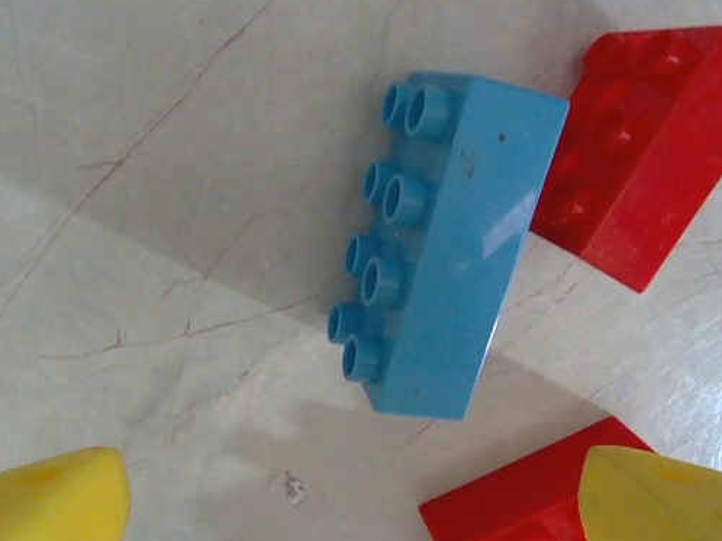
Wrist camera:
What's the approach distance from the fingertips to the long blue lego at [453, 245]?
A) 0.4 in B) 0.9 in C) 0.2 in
B

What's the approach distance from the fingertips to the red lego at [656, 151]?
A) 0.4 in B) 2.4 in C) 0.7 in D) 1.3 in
D

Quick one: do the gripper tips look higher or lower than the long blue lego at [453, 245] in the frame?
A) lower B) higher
A

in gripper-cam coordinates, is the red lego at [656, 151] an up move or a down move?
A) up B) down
A

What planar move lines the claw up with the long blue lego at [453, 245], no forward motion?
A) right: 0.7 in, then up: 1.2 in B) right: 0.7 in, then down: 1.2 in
A

